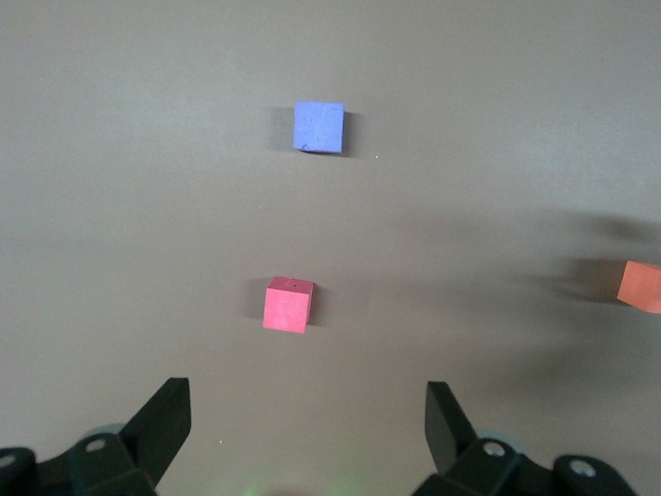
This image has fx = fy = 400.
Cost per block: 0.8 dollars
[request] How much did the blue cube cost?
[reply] I can't tell its price from the photo.
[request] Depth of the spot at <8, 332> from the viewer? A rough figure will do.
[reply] approximately 644 mm
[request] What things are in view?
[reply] Blue, pink and orange cubes, black gripper fingers, grey surface
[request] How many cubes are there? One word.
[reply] Three
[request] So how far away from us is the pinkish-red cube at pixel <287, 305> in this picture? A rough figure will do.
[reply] approximately 556 mm
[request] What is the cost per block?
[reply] 0.8 dollars
